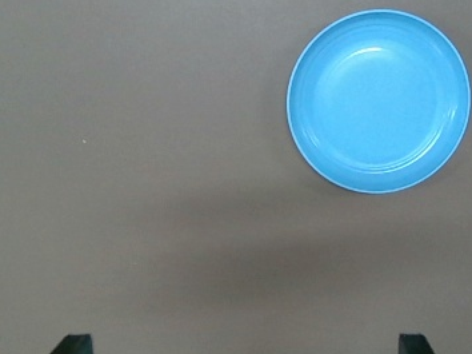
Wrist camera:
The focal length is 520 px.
Before grasping, in my camera's picture, do I need to go up or down to point straight at the blue plate @ column 380, row 100?
[A] up [B] down
A
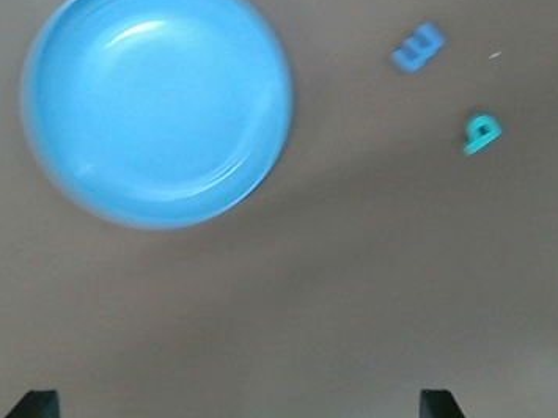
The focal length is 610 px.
Before grasping, in my camera's picture, do I need to go up or down to point straight at the blue plate @ column 157, row 96?
[A] down [B] up
B
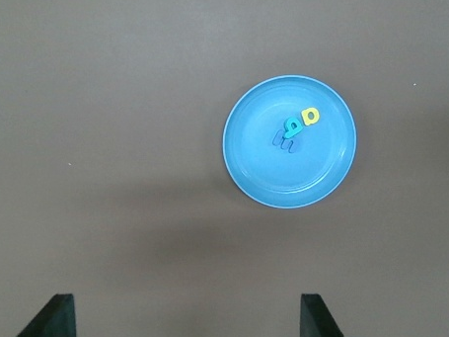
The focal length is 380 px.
Before grasping, in my camera's picture, do I need to go up or down to point straight at the teal letter @ column 293, row 125?
[A] up [B] down
A
